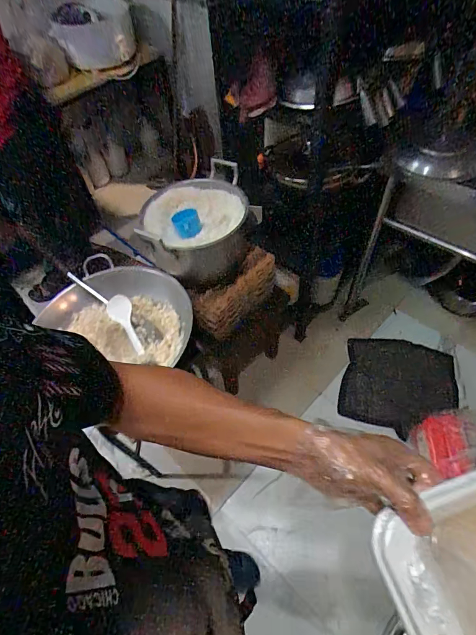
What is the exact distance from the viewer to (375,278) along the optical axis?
1477 mm

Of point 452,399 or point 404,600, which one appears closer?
point 404,600

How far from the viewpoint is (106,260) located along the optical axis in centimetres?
113.1

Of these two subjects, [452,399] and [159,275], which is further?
[452,399]

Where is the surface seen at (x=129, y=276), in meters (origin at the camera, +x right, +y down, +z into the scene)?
(-0.337, -0.126, 1.143)

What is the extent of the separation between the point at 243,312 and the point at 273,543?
0.839 meters

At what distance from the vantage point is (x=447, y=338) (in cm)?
150.8

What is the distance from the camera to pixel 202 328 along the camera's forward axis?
119.7 cm

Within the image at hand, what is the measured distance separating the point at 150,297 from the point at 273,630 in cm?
115.2

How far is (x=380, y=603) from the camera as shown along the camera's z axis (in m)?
1.152

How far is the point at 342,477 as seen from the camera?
0.351 metres

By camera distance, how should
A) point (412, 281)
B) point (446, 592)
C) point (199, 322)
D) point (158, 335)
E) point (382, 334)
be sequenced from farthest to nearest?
point (382, 334)
point (412, 281)
point (199, 322)
point (158, 335)
point (446, 592)

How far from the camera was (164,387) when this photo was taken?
424mm

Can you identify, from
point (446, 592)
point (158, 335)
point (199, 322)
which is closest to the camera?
point (446, 592)

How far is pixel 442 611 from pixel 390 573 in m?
0.043

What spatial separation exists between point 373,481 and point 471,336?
1341 mm

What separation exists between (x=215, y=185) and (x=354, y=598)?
1367 millimetres

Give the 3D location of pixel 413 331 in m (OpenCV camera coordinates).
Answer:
(0.748, 0.060, 1.576)

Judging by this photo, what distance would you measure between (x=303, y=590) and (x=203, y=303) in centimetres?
101.3

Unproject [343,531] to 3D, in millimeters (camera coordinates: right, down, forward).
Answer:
(364, 741, 1279)

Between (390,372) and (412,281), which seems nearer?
(412,281)

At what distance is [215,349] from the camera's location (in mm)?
1257

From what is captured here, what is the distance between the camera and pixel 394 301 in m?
1.542
